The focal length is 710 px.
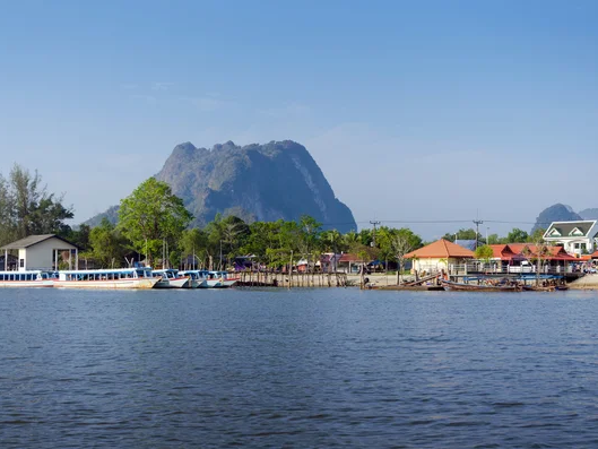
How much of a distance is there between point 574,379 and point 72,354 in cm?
1709

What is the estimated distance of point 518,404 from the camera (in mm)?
17421

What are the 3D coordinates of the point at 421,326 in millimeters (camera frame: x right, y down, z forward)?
(6311, 5261, 36815)

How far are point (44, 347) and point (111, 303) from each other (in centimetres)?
3031

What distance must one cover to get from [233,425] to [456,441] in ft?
15.5

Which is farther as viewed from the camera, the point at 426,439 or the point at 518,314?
the point at 518,314

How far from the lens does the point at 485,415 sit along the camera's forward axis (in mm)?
16250

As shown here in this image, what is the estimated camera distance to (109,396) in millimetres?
18294

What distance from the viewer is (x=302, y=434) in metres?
14.7

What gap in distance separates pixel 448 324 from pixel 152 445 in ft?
87.3

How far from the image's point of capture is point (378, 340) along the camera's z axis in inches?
1190

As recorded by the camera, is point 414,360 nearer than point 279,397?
No

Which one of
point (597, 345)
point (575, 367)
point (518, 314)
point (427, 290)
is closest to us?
point (575, 367)

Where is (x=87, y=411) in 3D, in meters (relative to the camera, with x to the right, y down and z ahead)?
(-4.92, 4.35, 16.72)

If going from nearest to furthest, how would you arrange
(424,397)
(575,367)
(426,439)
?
(426,439)
(424,397)
(575,367)

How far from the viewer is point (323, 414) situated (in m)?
16.4

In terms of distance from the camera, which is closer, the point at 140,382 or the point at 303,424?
the point at 303,424

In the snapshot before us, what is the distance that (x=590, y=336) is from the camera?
3221 cm

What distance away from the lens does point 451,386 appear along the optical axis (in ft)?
64.6

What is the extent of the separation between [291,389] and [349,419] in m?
3.66

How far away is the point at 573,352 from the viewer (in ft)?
88.1

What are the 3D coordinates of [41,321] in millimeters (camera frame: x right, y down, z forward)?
(-14286, 5393, 39813)

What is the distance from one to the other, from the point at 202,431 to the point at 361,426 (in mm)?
3359
